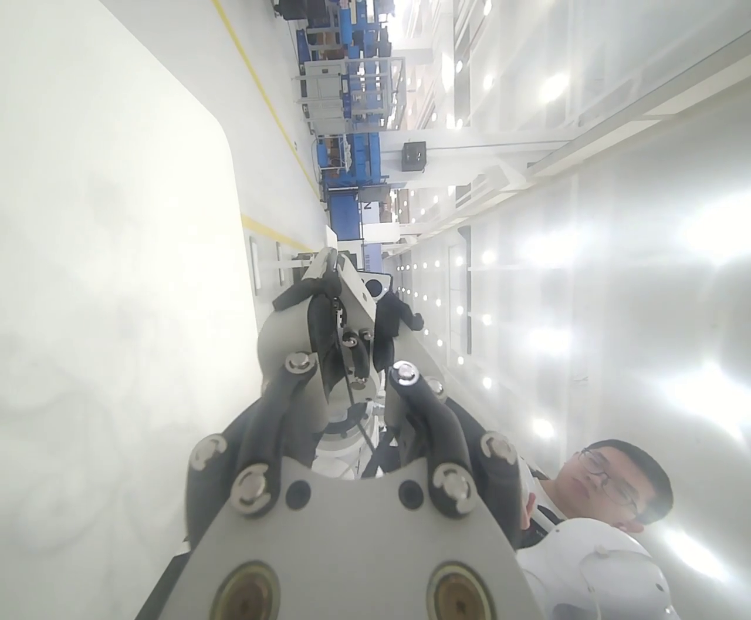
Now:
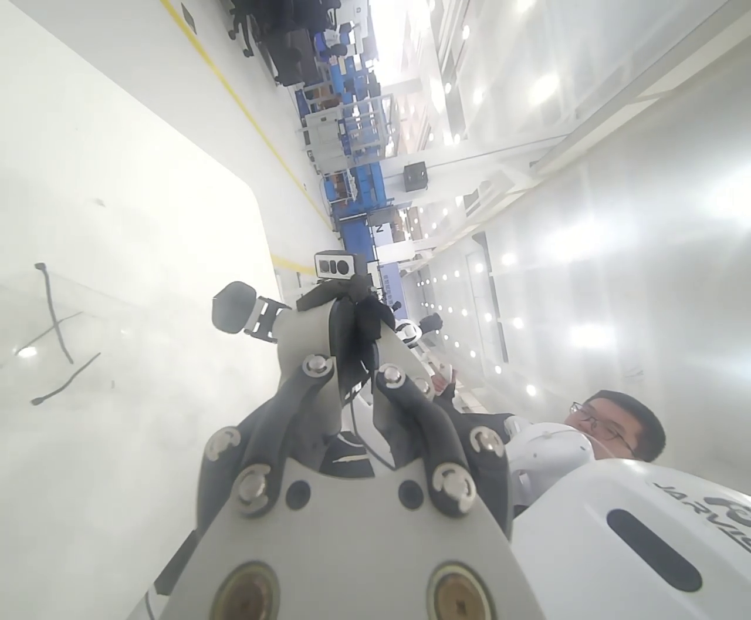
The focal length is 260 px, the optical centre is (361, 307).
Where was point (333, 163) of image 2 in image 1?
[330, 125]
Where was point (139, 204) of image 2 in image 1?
out of view
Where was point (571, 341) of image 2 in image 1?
[530, 342]
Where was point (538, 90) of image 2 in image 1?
[549, 87]
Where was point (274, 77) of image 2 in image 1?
[274, 6]
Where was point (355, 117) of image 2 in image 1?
[360, 76]
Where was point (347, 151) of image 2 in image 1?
[346, 113]
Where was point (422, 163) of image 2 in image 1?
[423, 143]
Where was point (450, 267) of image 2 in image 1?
[431, 256]
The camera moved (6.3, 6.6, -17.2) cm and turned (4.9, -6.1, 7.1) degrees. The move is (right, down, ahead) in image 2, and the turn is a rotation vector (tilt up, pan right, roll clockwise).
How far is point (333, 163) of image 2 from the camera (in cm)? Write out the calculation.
In image 1: (330, 125)
Lens distortion: small
Corrected for the turn = (330, 125) rotated by (-4.9, 6.1, -7.1) degrees = (339, 161)
Disparity in x = 339 - 333 = 6 px, too small to triangulate
Depth by eye ≈ 512.3 cm
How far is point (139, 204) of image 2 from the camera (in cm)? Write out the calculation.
In image 1: out of view, so can't triangulate
Depth by eye ≈ 36.4 cm
